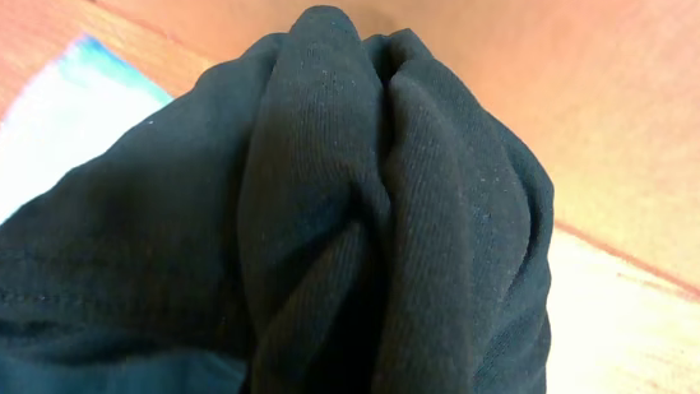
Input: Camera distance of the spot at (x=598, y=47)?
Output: 211 mm from the camera.
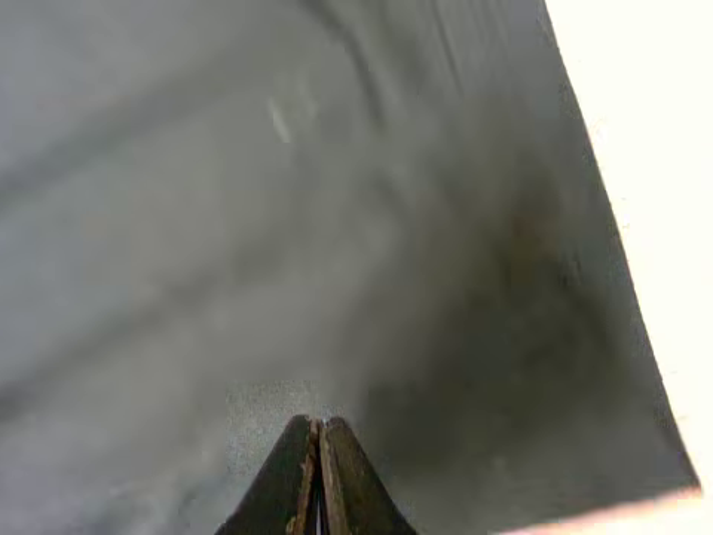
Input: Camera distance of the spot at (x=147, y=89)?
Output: 174 mm from the camera.
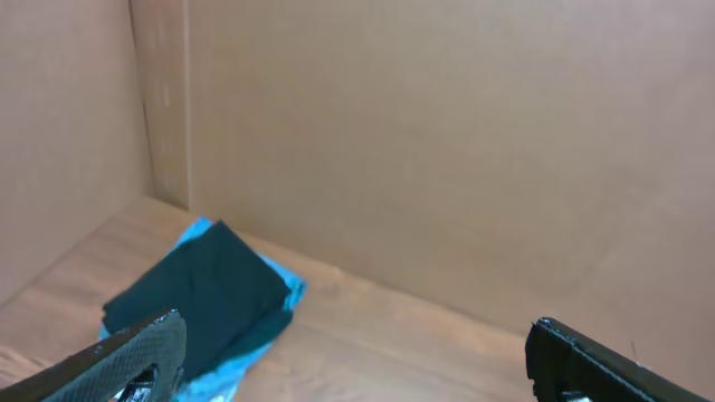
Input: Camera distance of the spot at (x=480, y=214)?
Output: 665 mm from the camera.
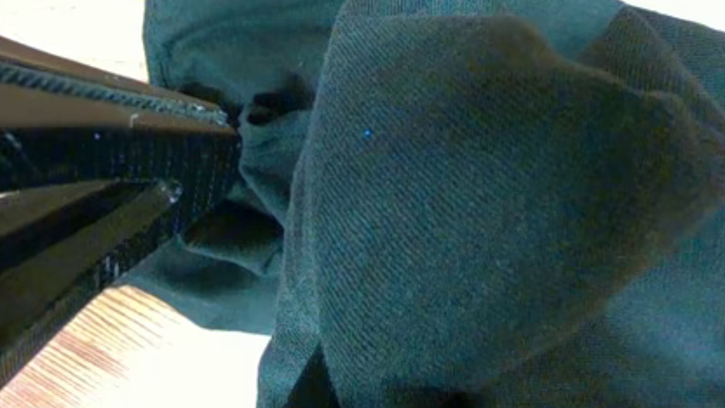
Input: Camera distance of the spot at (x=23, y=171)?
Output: 71 mm from the camera.
